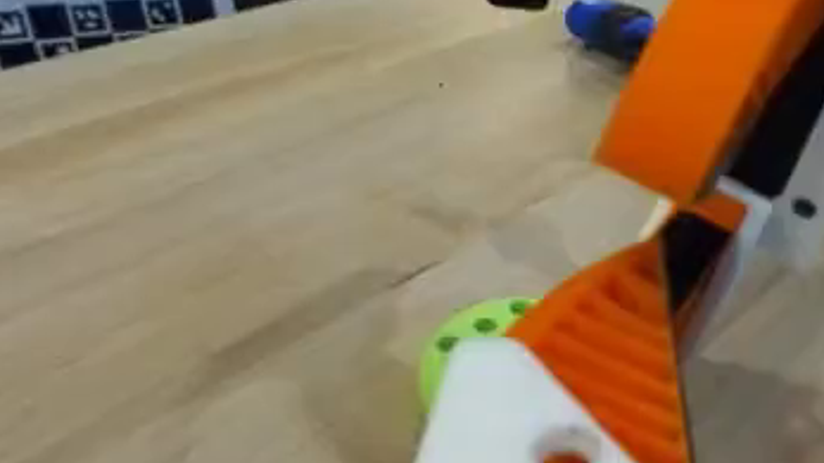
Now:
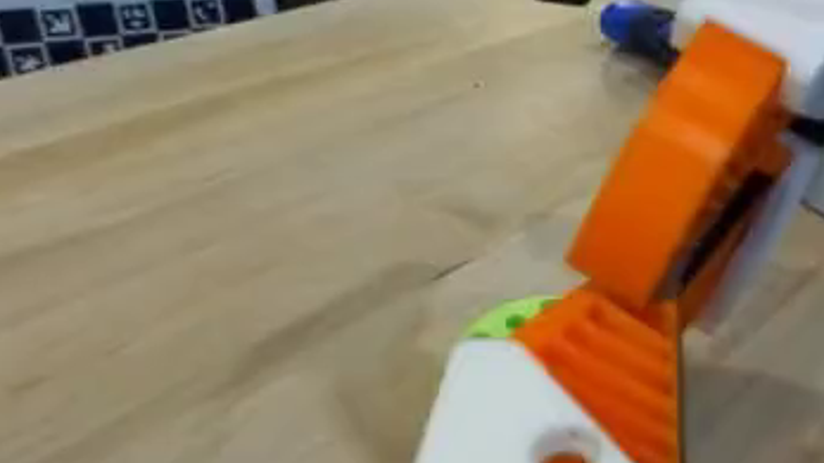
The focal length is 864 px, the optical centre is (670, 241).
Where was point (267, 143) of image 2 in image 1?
[228, 146]
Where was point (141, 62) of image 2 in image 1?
[96, 64]
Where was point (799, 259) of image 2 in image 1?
[772, 254]
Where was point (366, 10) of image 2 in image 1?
[328, 9]
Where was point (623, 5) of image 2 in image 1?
[589, 3]
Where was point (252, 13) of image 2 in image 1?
[211, 13]
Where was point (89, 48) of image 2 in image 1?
[41, 51]
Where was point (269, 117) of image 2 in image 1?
[230, 119]
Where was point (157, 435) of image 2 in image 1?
[119, 447]
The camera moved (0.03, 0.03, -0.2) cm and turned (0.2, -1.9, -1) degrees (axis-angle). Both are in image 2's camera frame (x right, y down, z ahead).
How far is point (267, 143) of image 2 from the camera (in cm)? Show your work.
In image 1: (228, 146)
Lens distortion: small
Corrected for the turn = (228, 146) rotated by (-0.2, 1.9, 1) degrees = (265, 143)
Shift in x = 265 - 267 = -2 px, too small to triangulate
Depth: about 50.9 cm
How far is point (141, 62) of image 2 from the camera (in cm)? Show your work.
In image 1: (96, 64)
Lens distortion: small
Corrected for the turn = (96, 64) rotated by (-0.2, 1.9, 1) degrees = (140, 61)
Shift in x = 140 - 141 = -1 px, too small to triangulate
Depth: about 56.3 cm
